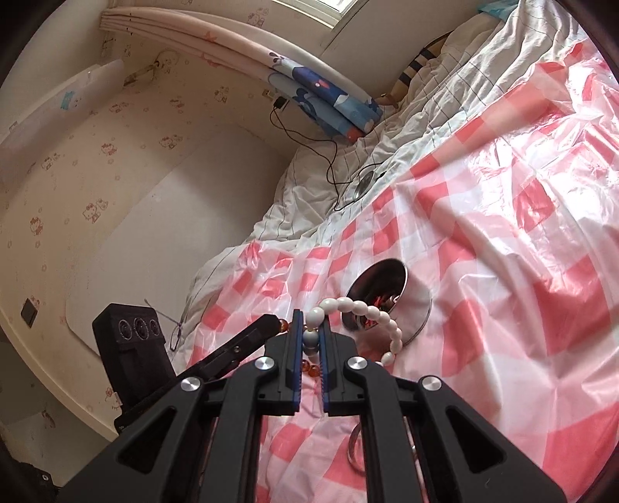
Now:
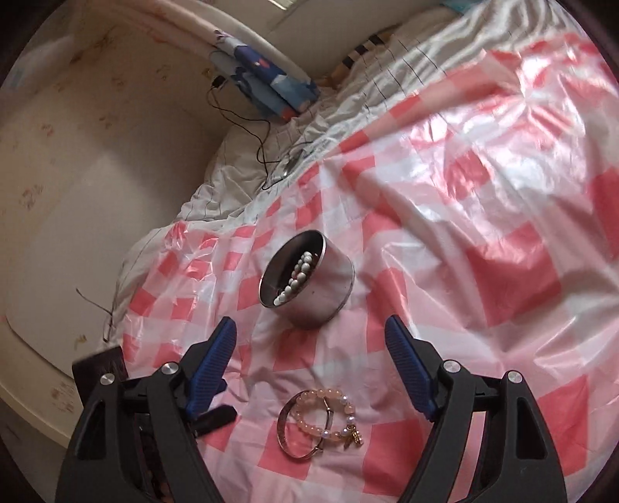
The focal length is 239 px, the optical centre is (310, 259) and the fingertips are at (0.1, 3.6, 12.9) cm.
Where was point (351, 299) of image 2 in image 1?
[428, 325]
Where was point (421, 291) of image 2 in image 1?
[493, 321]
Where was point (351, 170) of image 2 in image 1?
[426, 197]
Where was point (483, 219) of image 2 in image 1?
[548, 252]
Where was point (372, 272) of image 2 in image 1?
[450, 301]
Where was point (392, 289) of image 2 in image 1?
[469, 320]
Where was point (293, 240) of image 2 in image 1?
[374, 267]
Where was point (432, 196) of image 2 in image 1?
[503, 228]
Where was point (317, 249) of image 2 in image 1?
[399, 278]
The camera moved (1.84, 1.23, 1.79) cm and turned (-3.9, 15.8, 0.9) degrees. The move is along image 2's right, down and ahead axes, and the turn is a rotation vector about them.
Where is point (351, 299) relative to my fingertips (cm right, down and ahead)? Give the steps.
In image 1: (428, 325)
Lens distortion: too large to triangulate
Depth by eye ~ 21.9 cm
Right of the camera = (x - centre x) * depth / focal length = (351 - 310) * 21.9 / 239 = 3.8 cm
Down from the camera = (y - centre y) * depth / focal length = (299 - 259) * 21.9 / 239 = 3.7 cm
Offset = (right, down, depth) - fingertips = (3.8, 3.7, 21.9) - (0.1, 3.6, 12.9) = (3.7, 0.1, 9.0) cm
Between the fingers? no
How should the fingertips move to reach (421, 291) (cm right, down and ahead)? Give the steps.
In image 1: (493, 321)
Lens distortion: too large to triangulate
Depth by eye ~ 15.4 cm
Right of the camera ~ 7.8 cm
Down from the camera ~ 2.2 cm
Offset = (right, down, depth) - fingertips = (7.8, 2.2, 15.4) - (0.1, 3.6, 12.9) = (7.7, -1.4, 2.5) cm
Between the fingers? no
